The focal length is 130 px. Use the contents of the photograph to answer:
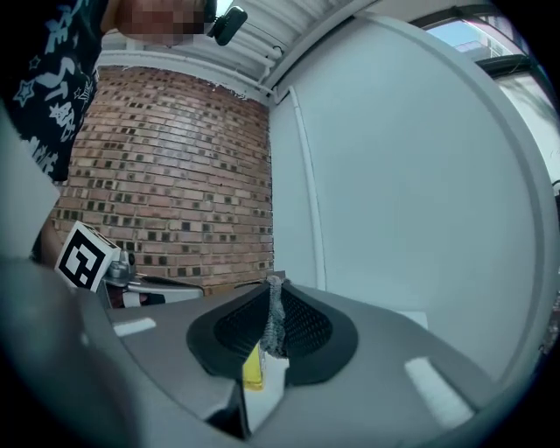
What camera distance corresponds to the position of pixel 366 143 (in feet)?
1.48

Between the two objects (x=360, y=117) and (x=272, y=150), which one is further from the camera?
(x=272, y=150)

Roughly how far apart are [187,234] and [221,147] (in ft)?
2.00

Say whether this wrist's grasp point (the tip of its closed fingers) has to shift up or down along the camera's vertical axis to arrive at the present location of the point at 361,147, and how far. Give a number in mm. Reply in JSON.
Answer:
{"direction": "up", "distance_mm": 362}

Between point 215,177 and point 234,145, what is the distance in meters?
0.30

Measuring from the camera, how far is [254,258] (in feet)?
2.71

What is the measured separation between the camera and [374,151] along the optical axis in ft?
1.39

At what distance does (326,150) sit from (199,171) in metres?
0.73

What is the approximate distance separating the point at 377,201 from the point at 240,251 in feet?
2.45

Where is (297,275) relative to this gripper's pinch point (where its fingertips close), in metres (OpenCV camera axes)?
(0.112, 0.262, 0.606)

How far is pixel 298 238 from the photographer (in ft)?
2.40

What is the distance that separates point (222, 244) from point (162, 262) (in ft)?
1.10

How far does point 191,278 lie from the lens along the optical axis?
0.58 metres

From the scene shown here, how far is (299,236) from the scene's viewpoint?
726mm

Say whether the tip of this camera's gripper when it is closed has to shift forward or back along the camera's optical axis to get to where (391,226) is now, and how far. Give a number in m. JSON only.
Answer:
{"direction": "forward", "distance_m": 0.269}

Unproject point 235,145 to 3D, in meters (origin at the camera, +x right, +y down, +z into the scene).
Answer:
(-0.314, -0.545, 0.872)

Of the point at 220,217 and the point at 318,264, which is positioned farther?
the point at 220,217

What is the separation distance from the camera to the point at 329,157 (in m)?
0.61

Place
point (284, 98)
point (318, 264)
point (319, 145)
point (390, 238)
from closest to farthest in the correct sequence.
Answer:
point (390, 238) < point (318, 264) < point (319, 145) < point (284, 98)

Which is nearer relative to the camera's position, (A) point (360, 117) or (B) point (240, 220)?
(A) point (360, 117)

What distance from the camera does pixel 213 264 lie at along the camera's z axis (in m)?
0.67

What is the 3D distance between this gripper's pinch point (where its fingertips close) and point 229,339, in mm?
57

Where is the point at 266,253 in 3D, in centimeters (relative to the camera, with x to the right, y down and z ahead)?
(-8.3, 23.0, 88.6)

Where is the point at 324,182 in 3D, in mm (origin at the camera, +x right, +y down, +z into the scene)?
(228, -187, 628)

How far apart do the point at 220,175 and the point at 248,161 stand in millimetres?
260

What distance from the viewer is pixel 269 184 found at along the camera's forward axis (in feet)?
3.30

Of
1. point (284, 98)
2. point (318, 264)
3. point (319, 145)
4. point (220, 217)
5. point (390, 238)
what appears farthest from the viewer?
point (284, 98)
